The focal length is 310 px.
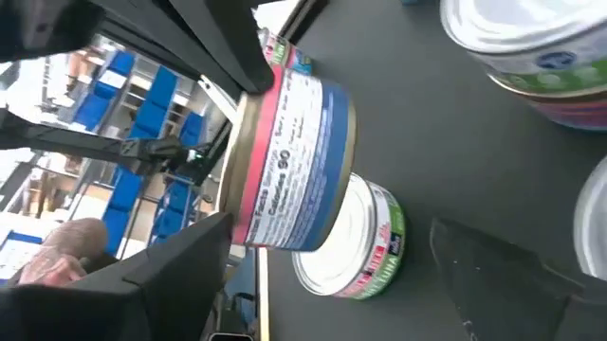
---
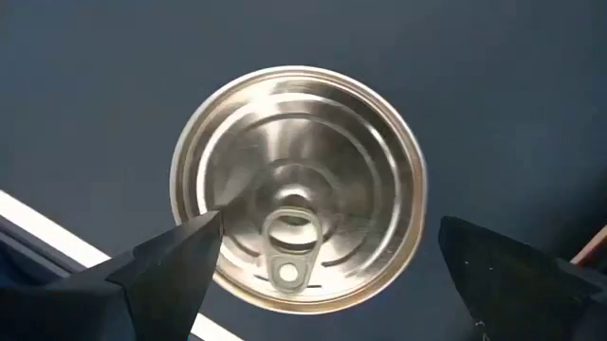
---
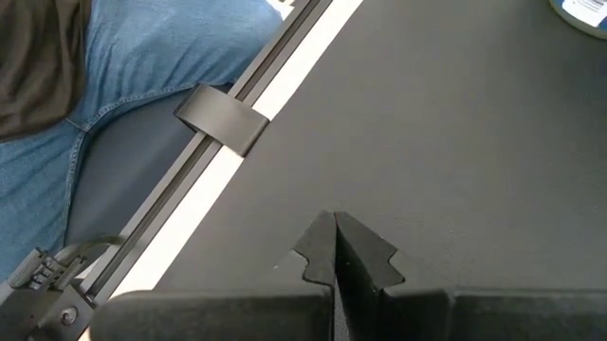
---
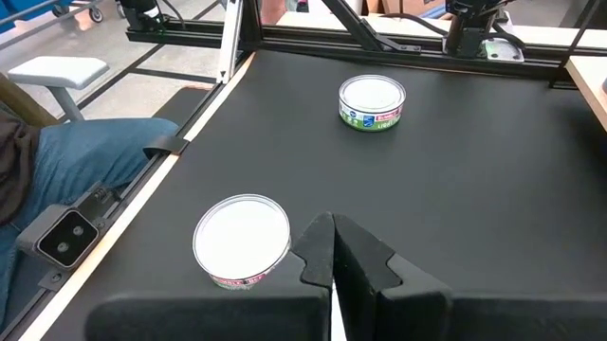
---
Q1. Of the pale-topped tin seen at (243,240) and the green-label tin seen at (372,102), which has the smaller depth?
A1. The pale-topped tin

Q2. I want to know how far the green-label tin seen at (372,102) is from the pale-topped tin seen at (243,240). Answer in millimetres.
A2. 236 millimetres

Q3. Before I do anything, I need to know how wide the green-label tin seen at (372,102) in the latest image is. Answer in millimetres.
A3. 81 millimetres

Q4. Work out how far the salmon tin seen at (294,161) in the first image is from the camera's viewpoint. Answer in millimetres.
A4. 107 millimetres

